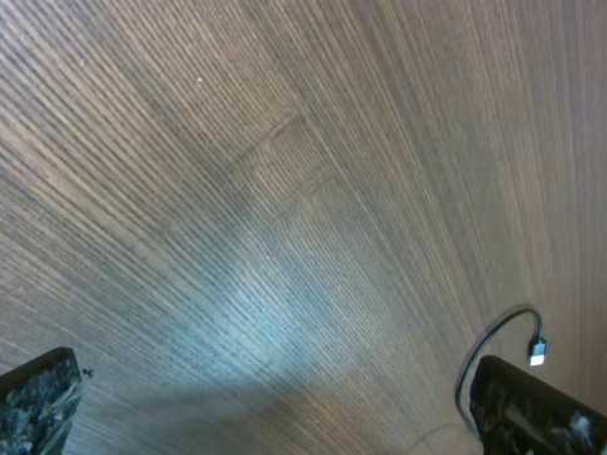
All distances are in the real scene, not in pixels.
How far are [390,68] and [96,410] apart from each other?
21.1 cm

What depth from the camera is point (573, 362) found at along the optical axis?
505 millimetres

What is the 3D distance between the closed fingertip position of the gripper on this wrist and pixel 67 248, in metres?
0.102

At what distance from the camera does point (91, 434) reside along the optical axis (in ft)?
0.592

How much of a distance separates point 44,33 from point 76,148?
3.7cm

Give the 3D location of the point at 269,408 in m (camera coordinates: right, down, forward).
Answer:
(-0.020, 0.107, 0.240)

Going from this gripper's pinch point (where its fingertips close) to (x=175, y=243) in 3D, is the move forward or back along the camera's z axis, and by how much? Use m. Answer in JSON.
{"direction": "forward", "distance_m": 0.077}

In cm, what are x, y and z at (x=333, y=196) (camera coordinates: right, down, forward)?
(1.5, -1.6, 21.1)

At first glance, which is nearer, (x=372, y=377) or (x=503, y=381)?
(x=503, y=381)

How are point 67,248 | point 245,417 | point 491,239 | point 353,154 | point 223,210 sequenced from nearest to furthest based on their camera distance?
1. point 67,248
2. point 223,210
3. point 353,154
4. point 245,417
5. point 491,239

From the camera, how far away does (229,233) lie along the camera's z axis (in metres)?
0.185

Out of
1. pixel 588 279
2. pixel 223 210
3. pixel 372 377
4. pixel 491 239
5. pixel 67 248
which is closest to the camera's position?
pixel 67 248

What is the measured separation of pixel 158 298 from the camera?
0.176 metres

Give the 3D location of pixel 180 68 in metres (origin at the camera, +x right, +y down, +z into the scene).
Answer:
(-0.046, -0.059, 0.150)

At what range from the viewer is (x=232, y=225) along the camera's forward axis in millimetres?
184

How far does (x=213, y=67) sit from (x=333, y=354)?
0.586ft

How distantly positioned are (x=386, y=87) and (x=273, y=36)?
0.221ft

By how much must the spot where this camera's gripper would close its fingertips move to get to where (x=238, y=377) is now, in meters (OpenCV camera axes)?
(-0.029, 0.046, 0.122)

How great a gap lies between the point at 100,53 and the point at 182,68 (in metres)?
0.028

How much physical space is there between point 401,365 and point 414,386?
0.032 meters

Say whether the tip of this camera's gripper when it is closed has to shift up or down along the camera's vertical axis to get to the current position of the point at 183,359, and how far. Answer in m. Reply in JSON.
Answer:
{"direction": "down", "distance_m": 0.030}

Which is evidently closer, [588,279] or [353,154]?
[353,154]

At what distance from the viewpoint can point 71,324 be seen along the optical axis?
6.25 inches

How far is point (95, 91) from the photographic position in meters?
0.137

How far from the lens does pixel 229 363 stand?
0.211 metres

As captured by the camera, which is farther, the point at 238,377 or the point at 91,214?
the point at 238,377

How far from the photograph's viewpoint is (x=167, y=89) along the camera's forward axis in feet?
0.491
